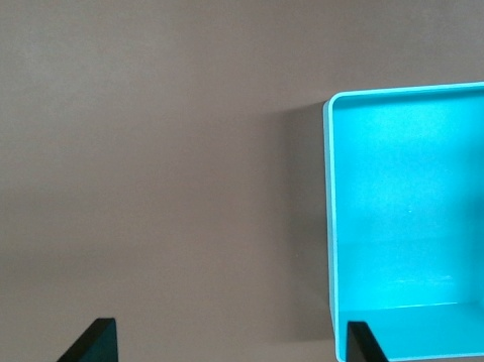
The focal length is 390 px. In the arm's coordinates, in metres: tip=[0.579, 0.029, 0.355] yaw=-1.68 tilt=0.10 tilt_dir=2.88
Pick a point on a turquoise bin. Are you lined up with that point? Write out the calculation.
Turquoise bin: pixel (442, 172)
Spot straight below the gripper: (254, 175)
Error right in the picture ≈ 0.248 m
Error up in the picture ≈ 0.001 m
Picture right, in the arm's axes = (cos(yaw), sin(yaw)) = (cos(-1.68), sin(-1.68)) = (-0.109, -0.994)
Picture up, in the arm's axes = (-sin(yaw), cos(yaw)) = (0.994, -0.109)
Move = error right × picture right + error up × picture up = 0.248 × (-0.109, -0.994) + 0.001 × (0.994, -0.109) = (-0.026, -0.247) m
Goal = tip + move = (0.579, 0.029) + (-0.026, -0.247) = (0.553, -0.218) m
Length of the move = √((-0.026)² + (-0.247)²) = 0.248 m
Lined up (within 0.02 m)? 0.248 ≥ 0.02, so no
